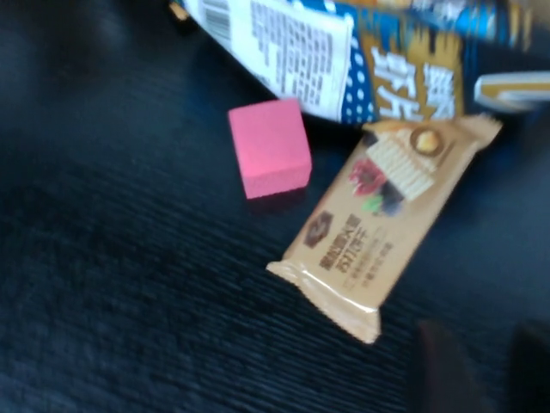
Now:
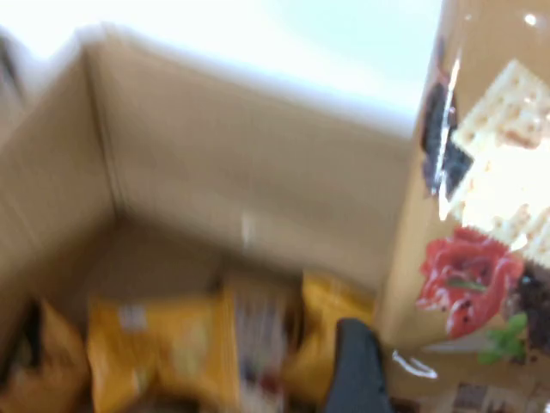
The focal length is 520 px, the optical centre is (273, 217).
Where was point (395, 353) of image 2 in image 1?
moved
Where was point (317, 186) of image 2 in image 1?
out of view
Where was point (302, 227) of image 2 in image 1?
out of view
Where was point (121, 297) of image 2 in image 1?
out of view
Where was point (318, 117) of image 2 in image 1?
out of view
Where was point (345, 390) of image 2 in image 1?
on the gripper
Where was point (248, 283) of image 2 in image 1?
out of view
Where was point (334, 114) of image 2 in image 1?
out of view
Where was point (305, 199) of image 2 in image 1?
out of view
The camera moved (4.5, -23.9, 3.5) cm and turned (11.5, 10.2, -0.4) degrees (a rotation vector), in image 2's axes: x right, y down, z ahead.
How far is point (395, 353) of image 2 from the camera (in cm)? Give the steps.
Same point in image 1: it moved, so can't triangulate
Depth ≈ 10.6 cm
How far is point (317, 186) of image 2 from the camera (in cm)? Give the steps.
Same point in image 1: out of view, so can't triangulate
Depth ≈ 30.9 cm
